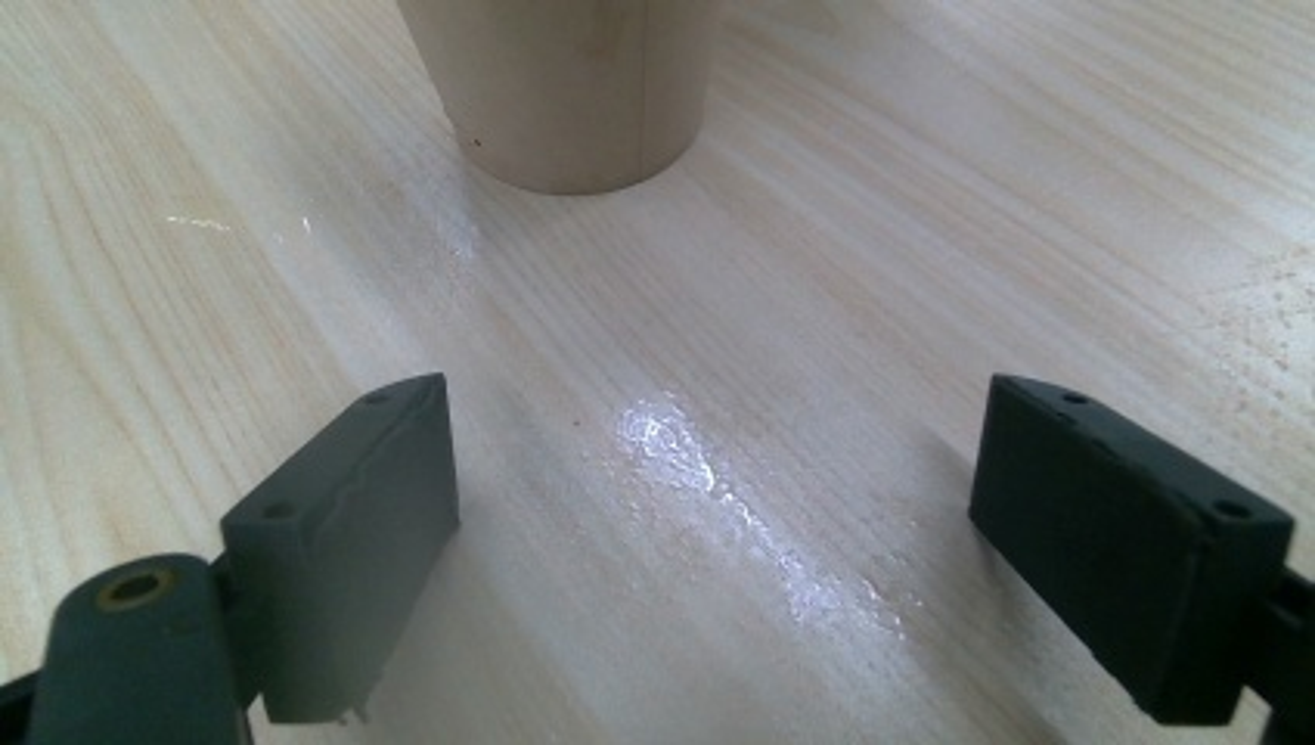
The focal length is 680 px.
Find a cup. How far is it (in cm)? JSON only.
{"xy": [569, 79], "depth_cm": 10.7}
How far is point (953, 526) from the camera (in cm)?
10.3
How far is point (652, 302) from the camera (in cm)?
12.3
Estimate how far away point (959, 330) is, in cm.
12.0
